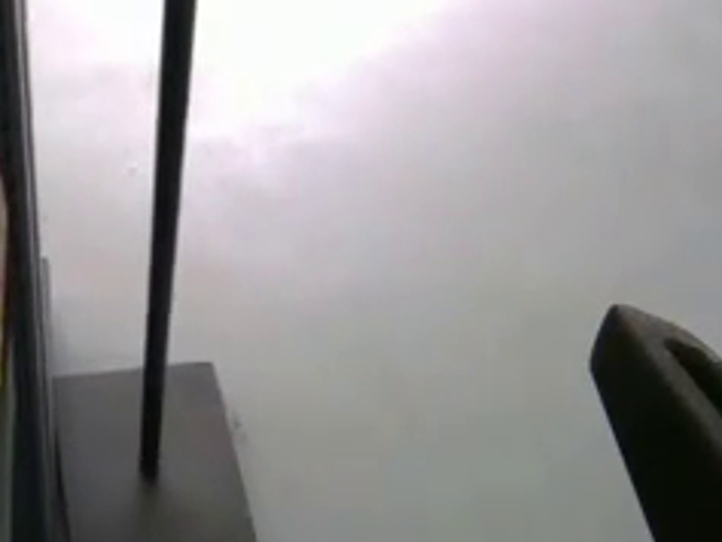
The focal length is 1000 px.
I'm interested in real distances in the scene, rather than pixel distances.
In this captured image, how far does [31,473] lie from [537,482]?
0.73 meters

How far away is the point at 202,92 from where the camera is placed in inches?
64.46

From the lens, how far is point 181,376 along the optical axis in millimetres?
1234

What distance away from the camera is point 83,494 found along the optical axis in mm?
1095

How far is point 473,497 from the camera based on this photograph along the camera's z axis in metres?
1.32

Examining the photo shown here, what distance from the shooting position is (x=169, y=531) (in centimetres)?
110.1

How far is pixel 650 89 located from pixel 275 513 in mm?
1125

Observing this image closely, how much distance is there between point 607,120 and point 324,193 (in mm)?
564

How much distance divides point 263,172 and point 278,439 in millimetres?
471

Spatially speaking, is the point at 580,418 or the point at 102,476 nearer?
the point at 102,476

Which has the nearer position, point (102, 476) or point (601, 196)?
point (102, 476)

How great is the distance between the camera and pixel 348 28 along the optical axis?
184.1cm

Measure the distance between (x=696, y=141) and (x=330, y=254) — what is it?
0.74 m

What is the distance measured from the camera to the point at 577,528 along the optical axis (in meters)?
1.34

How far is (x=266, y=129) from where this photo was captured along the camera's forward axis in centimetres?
163.3

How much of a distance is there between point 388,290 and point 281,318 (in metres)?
0.17

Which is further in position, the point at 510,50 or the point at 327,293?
the point at 510,50

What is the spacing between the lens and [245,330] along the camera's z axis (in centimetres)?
137.4

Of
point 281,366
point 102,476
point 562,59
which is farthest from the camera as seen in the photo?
point 562,59

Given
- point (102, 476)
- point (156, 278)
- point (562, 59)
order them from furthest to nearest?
point (562, 59), point (102, 476), point (156, 278)

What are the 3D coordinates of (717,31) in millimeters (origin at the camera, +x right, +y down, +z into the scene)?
(638, -434, 2117)

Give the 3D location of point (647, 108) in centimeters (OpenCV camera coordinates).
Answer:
(47.4, -27.2, 192.1)

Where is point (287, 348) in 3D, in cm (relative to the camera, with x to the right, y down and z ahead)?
(-10.1, 10.8, 137.8)
